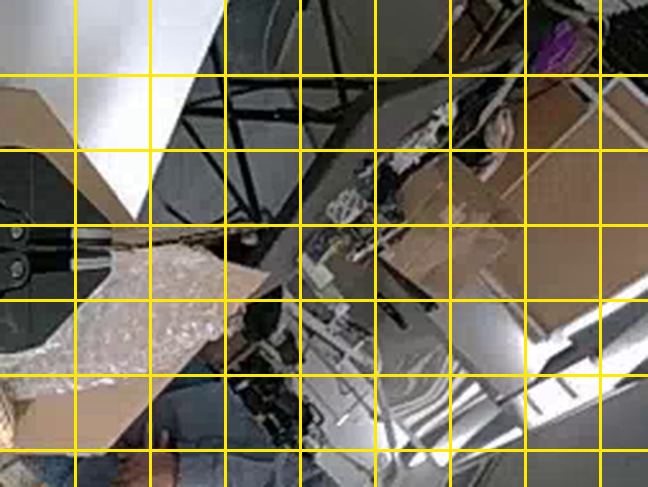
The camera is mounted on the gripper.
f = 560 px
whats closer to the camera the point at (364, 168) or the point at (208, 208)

point at (364, 168)

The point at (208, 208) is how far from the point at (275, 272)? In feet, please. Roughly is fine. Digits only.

5

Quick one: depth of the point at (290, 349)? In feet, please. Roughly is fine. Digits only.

18

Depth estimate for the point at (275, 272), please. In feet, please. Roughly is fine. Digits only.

5

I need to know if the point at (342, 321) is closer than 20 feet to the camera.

Yes

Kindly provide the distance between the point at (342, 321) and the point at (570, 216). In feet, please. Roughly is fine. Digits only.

5

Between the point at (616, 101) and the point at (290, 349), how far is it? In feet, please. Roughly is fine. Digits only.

12

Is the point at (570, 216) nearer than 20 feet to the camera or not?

Yes

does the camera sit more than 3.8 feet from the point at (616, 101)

Yes

